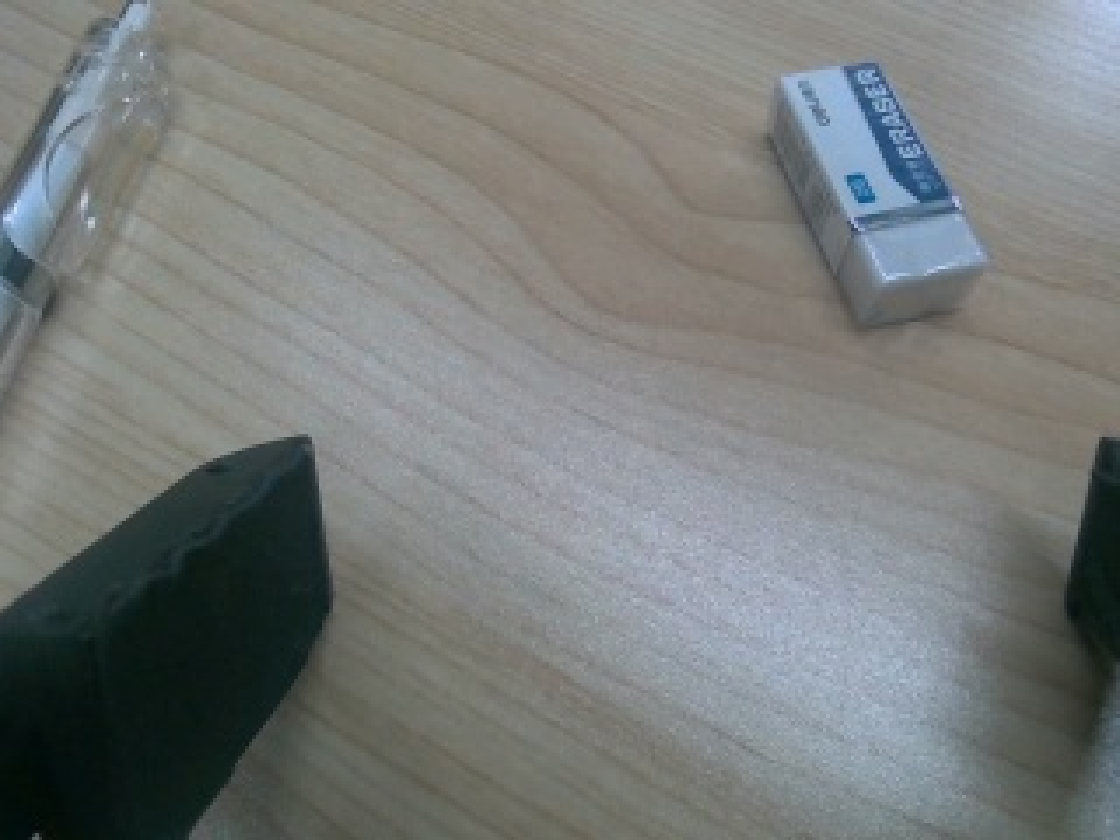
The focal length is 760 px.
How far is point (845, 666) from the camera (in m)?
0.093
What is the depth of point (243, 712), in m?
0.069
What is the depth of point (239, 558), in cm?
6.8
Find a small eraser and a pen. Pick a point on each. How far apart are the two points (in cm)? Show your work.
Small eraser: pixel (880, 201), depth ≈ 11.1 cm
Pen: pixel (96, 131), depth ≈ 12.4 cm
Gap in the image plane ≈ 12.5 cm
Depth gap = 12.4 − 11.1 = 1.3 cm
Straight-line distance = √(gap in the image plane² + depth gap²) = √(12.5² + 1.3²) = 12.6 cm
